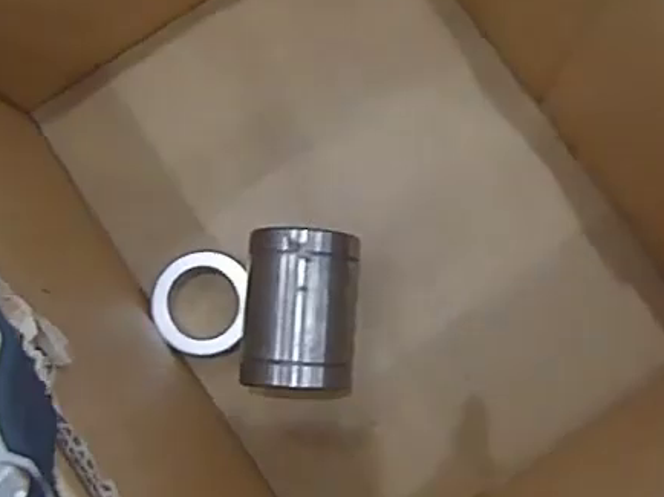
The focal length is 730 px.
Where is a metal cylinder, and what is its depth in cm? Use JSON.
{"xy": [303, 274], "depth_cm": 30.7}
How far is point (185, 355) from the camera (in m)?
0.356
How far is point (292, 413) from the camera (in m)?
0.353
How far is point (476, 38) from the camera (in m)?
0.374
